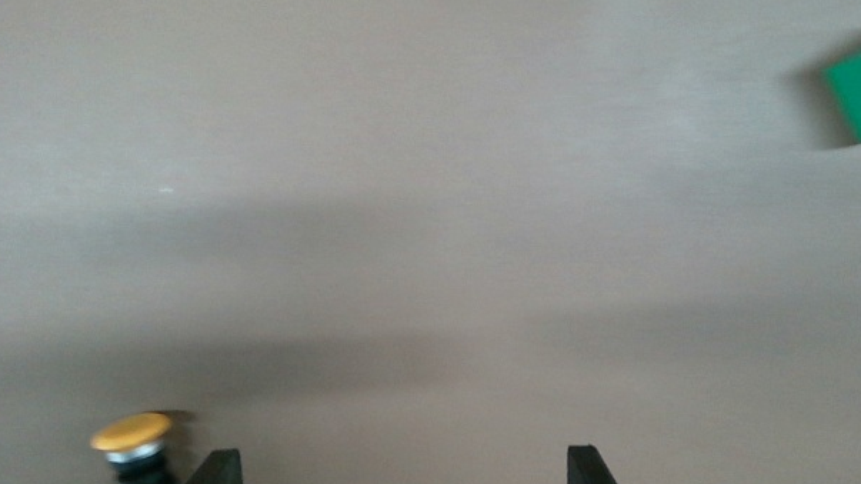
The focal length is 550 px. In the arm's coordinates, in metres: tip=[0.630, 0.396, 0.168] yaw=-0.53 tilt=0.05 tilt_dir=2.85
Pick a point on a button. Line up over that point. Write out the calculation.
Button: at (136, 457)
Spot straight below the gripper: (433, 318)
Gap right in the image ≈ -0.171 m
Gap up in the image ≈ -0.075 m
Image right, in the arm's axes = (cos(yaw), sin(yaw)) = (cos(-0.53), sin(-0.53)) = (0.863, -0.506)
Image up, in the arm's axes = (-sin(yaw), cos(yaw)) = (0.506, 0.863)
Move = gap right × image right + gap up × image up = -0.171 × (0.863, -0.506) + (-0.075) × (0.506, 0.863) = (-0.186, 0.022) m
New position = tip + move = (0.630, 0.396) + (-0.186, 0.022) = (0.444, 0.418) m
Length of the move = √((-0.186)² + 0.022²) = 0.187 m
Lined up before moving (within 0.02 m)? 0.187 ≥ 0.02, so no
